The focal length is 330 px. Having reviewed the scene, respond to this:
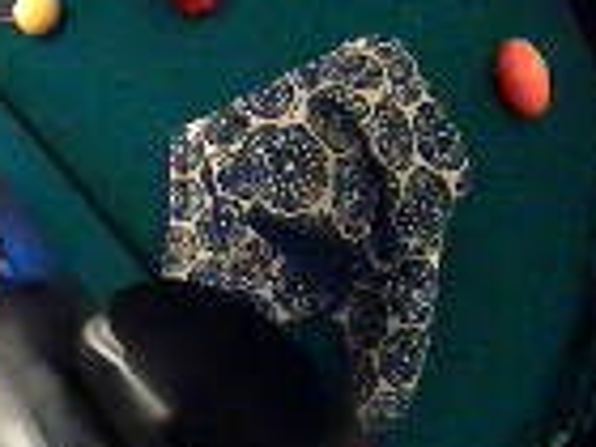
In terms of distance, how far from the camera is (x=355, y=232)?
0.19 meters

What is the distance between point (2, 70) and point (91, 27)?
0.15m

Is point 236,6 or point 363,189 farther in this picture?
point 236,6

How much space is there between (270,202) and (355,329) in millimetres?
149

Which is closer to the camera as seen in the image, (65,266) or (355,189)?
(355,189)

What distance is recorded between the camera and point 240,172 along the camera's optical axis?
0.26 meters

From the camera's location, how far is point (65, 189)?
0.24 metres

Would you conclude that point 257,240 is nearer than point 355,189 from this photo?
No

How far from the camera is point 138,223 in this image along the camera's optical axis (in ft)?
0.90

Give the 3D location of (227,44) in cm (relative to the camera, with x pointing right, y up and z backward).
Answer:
(-4.6, 15.7, -27.9)

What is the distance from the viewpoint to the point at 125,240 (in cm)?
27.2

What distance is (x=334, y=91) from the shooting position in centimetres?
17.0

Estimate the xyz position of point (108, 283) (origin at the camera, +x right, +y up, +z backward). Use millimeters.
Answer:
(-145, -51, -236)

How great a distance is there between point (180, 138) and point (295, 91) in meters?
0.10

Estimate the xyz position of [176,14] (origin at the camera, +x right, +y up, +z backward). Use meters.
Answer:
(-0.092, 0.203, -0.281)

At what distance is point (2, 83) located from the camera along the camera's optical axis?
27.8 centimetres

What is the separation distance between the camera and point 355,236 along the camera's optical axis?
0.19 metres

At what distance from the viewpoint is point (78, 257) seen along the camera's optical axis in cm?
23.6

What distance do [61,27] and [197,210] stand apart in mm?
280

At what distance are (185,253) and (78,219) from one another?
98 millimetres

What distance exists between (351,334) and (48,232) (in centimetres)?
26.6
